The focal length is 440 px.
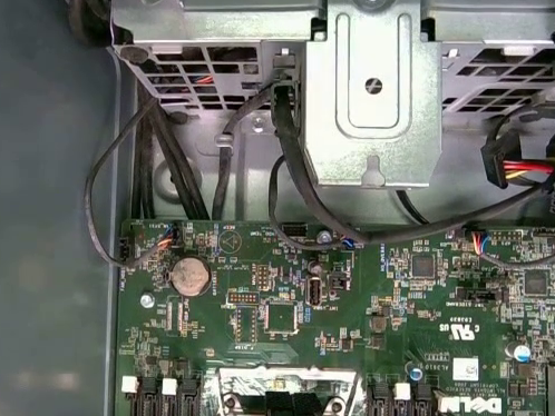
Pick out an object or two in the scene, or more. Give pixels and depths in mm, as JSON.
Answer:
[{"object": "round coin battery", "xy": [188, 274], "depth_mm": 229}, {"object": "green board", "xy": [262, 280], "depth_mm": 235}, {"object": "grey metal drive cage", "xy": [373, 70], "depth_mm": 160}]

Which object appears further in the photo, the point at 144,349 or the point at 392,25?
the point at 144,349

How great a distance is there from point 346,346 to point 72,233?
14.7 centimetres

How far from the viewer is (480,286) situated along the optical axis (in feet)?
0.771

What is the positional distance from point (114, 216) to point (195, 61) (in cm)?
9.7

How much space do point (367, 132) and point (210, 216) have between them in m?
0.123

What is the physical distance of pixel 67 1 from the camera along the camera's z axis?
0.176m

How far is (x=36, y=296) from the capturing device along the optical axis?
0.512 feet

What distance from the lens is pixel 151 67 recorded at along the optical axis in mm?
188

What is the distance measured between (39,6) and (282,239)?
15.0 cm

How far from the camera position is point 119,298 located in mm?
234

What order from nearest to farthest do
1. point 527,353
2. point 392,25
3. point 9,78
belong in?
point 9,78 < point 392,25 < point 527,353

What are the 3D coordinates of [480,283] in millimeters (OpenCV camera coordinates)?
(106, 40, 235)

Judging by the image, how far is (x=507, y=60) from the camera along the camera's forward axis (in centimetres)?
18.2

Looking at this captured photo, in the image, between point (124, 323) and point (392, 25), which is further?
point (124, 323)

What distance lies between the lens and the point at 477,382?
231mm

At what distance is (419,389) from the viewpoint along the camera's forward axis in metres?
0.213

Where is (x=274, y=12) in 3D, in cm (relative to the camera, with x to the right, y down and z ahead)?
(-0.1, -7.2, 16.3)
